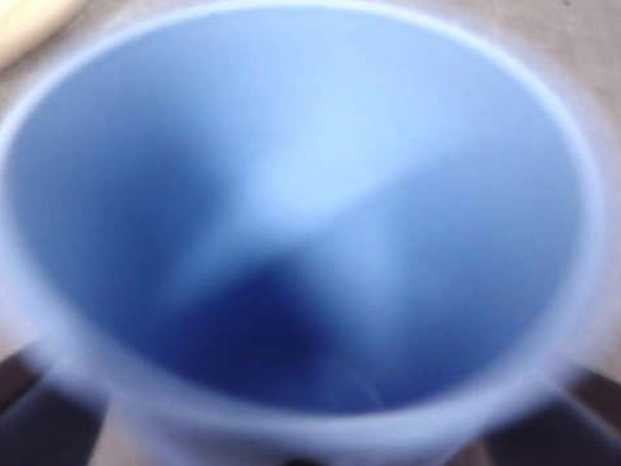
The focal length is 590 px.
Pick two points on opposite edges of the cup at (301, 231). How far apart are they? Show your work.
Physical size ≈ 7.2 cm
Edges: (117, 410), (496, 43)
Apparent size = √((496 - 117)² + (410 - 43)²) = 528 px
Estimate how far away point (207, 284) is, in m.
0.133
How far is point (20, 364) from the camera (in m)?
0.083
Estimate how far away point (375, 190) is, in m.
0.118
